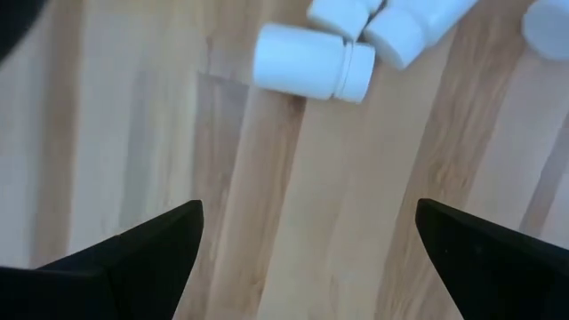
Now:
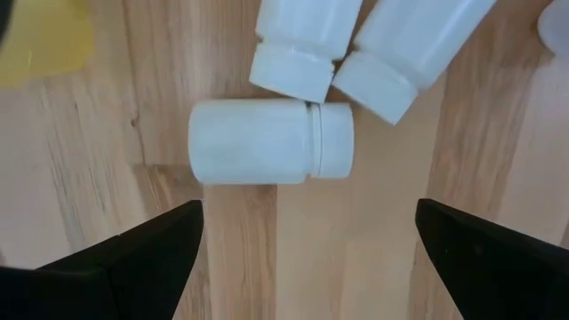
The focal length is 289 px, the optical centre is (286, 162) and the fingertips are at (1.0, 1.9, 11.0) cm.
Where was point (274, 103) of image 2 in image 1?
[321, 34]
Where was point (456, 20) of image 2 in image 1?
out of view
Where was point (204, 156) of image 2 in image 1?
[265, 63]
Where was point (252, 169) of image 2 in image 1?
[295, 76]
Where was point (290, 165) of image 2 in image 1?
[321, 82]
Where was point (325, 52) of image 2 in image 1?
[366, 1]
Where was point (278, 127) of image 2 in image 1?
[321, 50]
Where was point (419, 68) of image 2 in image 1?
[430, 24]
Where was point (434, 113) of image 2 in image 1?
[436, 75]
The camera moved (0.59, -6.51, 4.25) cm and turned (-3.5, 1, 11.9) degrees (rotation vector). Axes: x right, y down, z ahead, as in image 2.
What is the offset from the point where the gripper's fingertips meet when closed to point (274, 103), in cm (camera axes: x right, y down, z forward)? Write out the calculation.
In image 1: (321, 34)
Lens distortion: small
With the camera's turn undone = (321, 34) rotated by (3.5, -1, -11.9) degrees = (287, 8)
Parallax in y = 8 − 103 = -95 px
Pixels from centre = 8 − 162 = -154 px
Depth = (focal length × move down − pixels from centre × move ahead) / parallax = (289 × (-6.51) − (-154) × 4.25) / (-95) = (-1881.39 − (-654.5)) / (-95) = -1226.89 / (-95) = 12.9 cm
Right of the camera = (x − centre x) × depth / focal length = (274 − 286) × 12.9 / 289 = -0.5 cm
Down from the camera = (y − centre y) × depth / focal length = (103 − 162) × 12.9 / 289 = -2.6 cm
From the fingertips = (right, down, depth) − fingertips = (-0.5, -2.6, 12.9) − (1.0, 1.9, 11.0) = (-1.5, -4.5, 1.9) cm
Is that point where the fingertips would close? no
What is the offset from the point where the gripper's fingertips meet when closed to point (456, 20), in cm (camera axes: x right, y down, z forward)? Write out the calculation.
In image 1: out of view, so can't triangulate
Estimated depth ≈ 10.7 cm
Right of the camera = (x − centre x) × depth / focal length = (456 − 286) × 10.7 / 289 = 6.3 cm
Down from the camera = (y − centre y) × depth / focal length = (20 − 162) × 10.7 / 289 = -5.3 cm
From the fingertips = (right, down, depth) − fingertips = (6.3, -5.3, 10.7) − (1.0, 1.9, 11.0) = (5.3, -7.2, -0.3) cm
Is that point where the fingertips would close? no
